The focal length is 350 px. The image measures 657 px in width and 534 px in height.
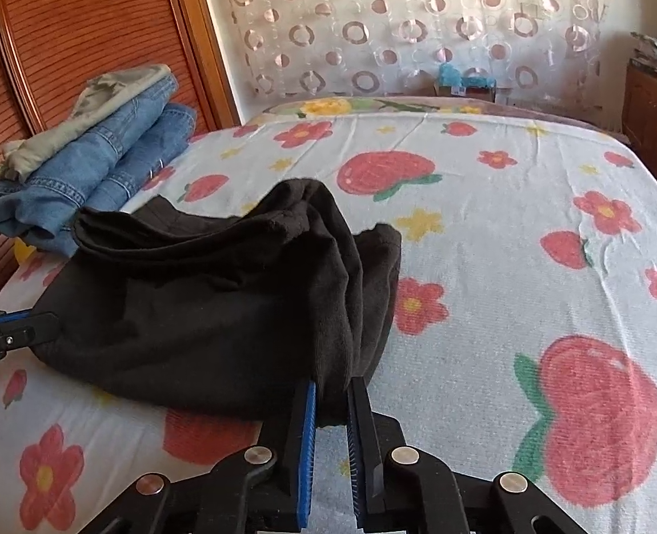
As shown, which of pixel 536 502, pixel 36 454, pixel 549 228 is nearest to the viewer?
pixel 536 502

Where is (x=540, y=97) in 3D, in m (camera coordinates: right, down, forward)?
(1.079, -0.907, 1.519)

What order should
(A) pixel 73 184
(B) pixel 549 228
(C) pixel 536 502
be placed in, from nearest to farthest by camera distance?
1. (C) pixel 536 502
2. (B) pixel 549 228
3. (A) pixel 73 184

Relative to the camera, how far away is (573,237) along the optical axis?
18.1 cm

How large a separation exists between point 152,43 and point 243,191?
104.6cm

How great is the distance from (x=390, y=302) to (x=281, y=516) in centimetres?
11.4

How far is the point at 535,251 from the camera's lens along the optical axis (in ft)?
0.59

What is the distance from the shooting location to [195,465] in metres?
0.12

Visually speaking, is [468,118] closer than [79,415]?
No

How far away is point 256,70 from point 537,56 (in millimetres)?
1578

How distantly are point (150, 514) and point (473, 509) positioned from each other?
68mm

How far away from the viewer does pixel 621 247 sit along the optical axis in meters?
0.17

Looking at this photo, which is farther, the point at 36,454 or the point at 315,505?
the point at 36,454

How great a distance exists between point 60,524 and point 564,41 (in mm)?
2143

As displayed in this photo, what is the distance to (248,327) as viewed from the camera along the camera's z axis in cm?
15.1

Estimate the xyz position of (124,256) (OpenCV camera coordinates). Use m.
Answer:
(-0.111, -0.008, 0.178)

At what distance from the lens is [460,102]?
4.090 ft

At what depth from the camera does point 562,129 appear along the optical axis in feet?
0.98

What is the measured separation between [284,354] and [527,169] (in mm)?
224

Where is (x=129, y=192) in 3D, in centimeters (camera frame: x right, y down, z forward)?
(-20.8, -8.2, 34.0)

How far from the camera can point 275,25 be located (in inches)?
68.09

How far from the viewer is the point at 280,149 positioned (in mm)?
340
